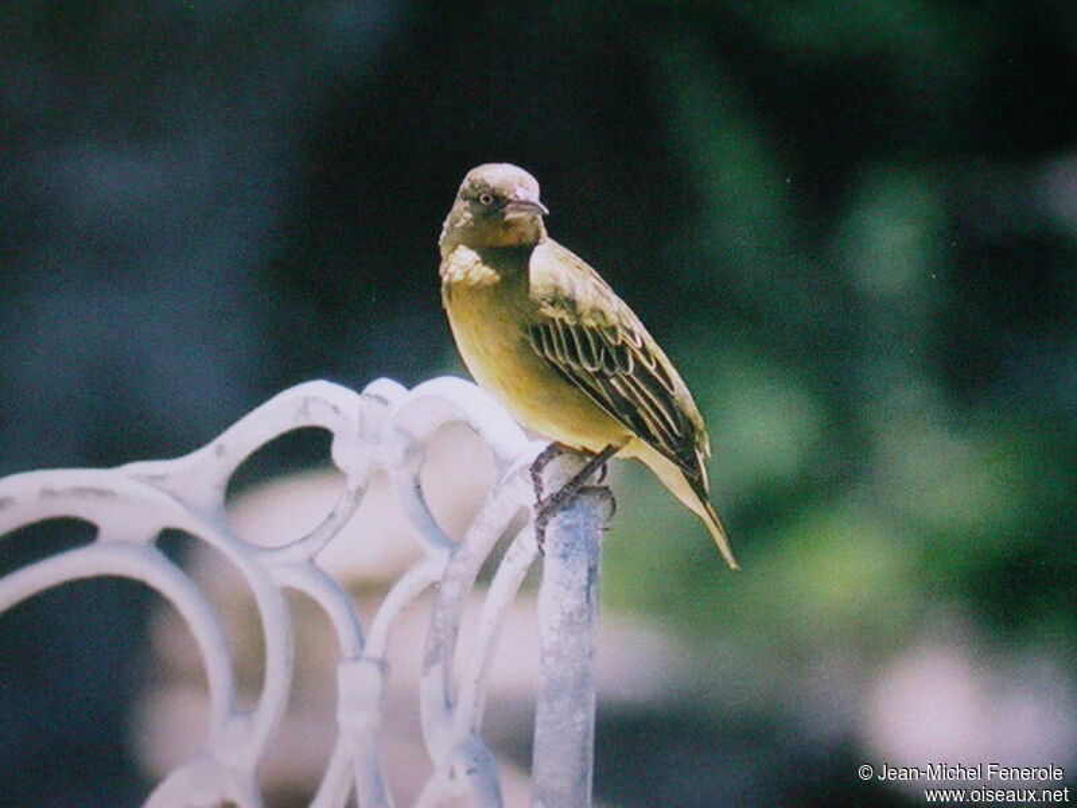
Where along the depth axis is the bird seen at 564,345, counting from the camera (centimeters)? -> ~81.4 cm
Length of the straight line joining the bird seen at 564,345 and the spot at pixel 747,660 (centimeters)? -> ~24.4 cm
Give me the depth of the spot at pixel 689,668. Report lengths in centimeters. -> ~106.8 cm
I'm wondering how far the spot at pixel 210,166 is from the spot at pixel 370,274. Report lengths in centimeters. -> ~8.1 cm
